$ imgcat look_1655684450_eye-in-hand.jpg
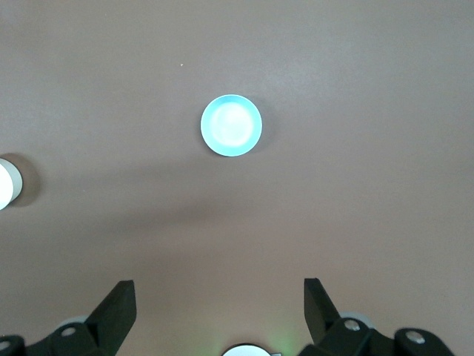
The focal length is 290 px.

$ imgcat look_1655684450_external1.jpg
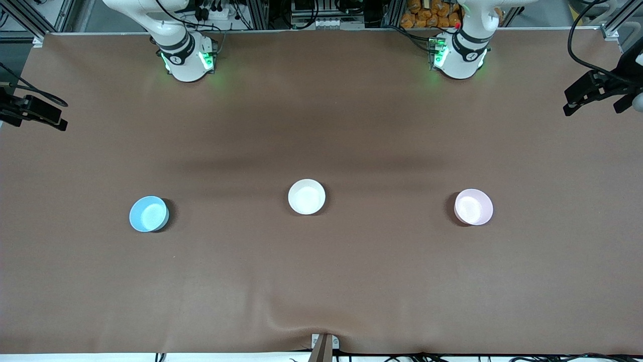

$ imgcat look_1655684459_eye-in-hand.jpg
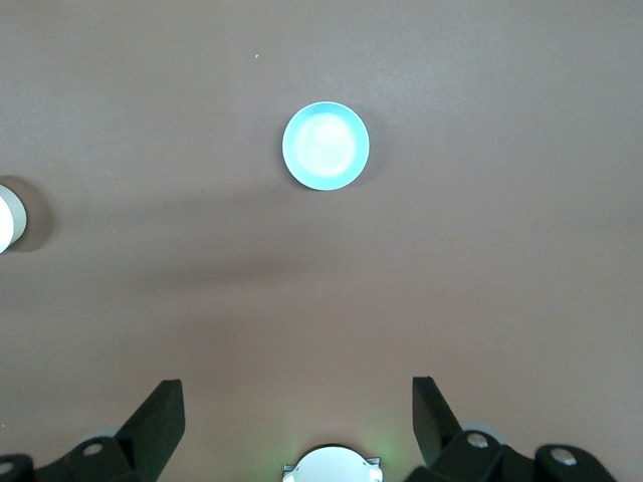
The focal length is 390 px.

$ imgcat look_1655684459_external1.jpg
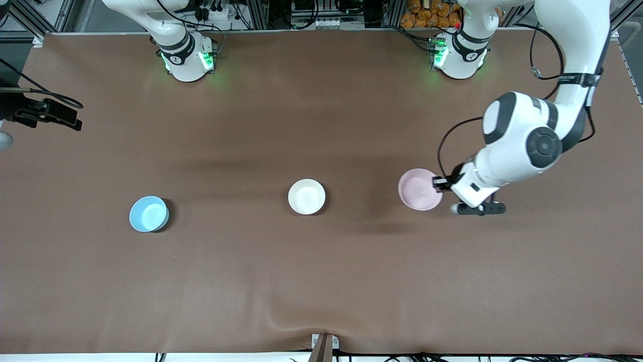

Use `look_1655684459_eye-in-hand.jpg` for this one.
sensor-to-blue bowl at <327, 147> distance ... 57.7 cm
